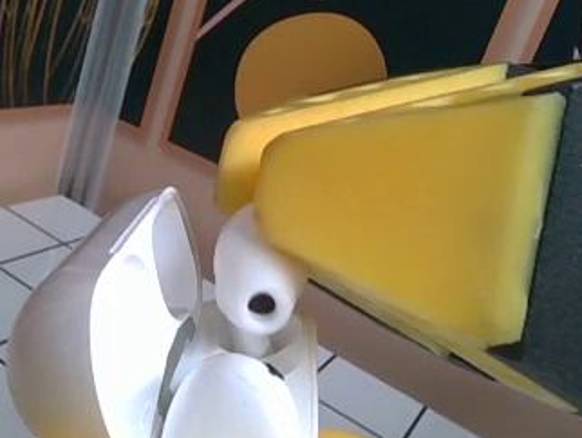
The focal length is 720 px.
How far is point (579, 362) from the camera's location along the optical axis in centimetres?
10.3

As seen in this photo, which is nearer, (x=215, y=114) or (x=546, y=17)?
(x=546, y=17)

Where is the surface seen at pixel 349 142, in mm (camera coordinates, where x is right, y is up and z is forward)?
(8, 10, 99)

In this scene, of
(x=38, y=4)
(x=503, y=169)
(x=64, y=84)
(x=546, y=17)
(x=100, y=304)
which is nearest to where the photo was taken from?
(x=100, y=304)

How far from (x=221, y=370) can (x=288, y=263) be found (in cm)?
3.2

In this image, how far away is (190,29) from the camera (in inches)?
32.44

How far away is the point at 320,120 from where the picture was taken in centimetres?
12.2

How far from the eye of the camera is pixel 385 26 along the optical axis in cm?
74.0

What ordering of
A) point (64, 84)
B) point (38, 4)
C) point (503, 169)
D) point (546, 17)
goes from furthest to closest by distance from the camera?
point (64, 84), point (38, 4), point (546, 17), point (503, 169)

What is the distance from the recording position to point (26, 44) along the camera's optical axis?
0.745 meters

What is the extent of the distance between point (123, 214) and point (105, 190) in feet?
2.784

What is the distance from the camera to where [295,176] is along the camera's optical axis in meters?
0.101

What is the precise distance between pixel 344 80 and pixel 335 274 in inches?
26.97

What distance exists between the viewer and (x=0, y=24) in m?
0.701

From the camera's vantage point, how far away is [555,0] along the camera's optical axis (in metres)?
0.677

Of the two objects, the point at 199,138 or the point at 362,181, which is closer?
the point at 362,181

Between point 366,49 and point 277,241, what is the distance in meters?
0.679

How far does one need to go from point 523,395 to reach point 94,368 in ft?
2.426

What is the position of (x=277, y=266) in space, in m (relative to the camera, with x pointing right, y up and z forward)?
(-0.002, -0.007, 0.104)

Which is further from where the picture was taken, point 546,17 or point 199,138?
point 199,138

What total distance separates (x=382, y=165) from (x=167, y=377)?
40 millimetres

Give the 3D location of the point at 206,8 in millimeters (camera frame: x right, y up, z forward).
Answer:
(-97, 241, 812)

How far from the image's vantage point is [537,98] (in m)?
0.094
